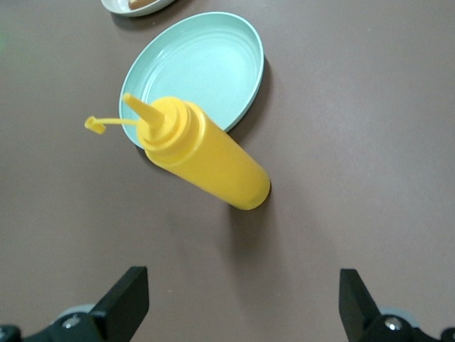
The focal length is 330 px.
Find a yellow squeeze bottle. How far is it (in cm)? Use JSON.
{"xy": [181, 141], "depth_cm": 19.3}
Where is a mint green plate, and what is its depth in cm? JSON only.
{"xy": [205, 62], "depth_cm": 41.6}
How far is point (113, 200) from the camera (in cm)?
39.2
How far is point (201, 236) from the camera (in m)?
0.331
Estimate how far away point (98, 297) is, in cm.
34.6
